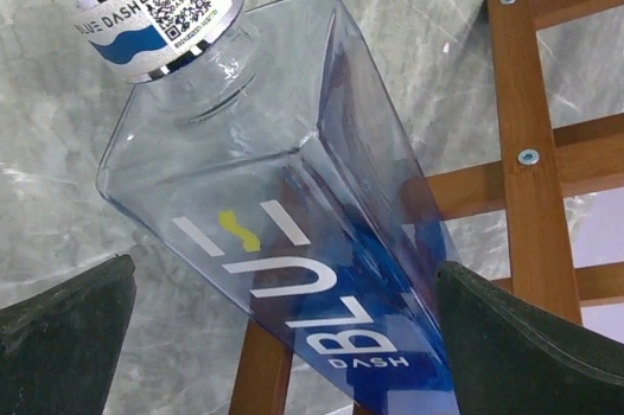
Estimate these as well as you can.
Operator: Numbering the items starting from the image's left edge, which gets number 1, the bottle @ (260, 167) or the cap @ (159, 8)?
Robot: The cap
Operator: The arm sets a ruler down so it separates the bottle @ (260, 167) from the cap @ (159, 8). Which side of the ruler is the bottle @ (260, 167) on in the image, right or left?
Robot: Right
